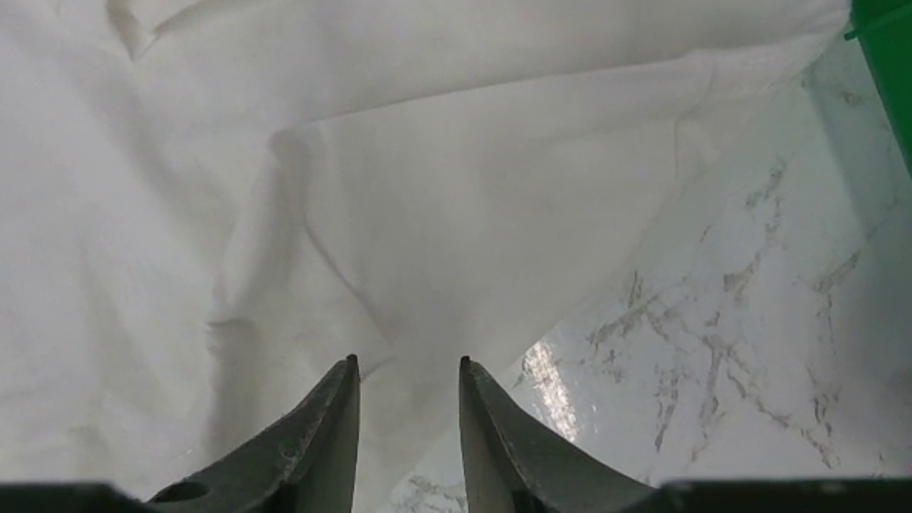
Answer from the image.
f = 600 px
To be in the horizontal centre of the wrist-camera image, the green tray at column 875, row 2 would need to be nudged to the left.
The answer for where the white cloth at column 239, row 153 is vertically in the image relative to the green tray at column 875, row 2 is down.
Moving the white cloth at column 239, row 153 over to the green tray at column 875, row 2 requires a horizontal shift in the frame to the right.
